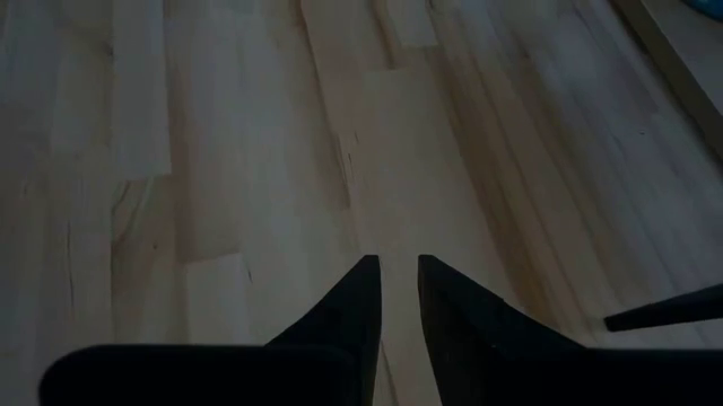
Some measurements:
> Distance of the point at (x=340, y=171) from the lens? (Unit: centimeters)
The depth is 32.1 centimeters.
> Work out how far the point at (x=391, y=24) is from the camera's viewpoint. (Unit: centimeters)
Looks like 39.6 centimeters.
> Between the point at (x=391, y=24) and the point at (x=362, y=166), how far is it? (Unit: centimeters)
I get 17.9 centimeters.
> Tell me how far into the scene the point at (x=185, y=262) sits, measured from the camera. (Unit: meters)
It's about 0.277 meters away.
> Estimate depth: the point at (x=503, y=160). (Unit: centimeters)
Approximately 34.3 centimeters.
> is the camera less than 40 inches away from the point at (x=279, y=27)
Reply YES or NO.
YES
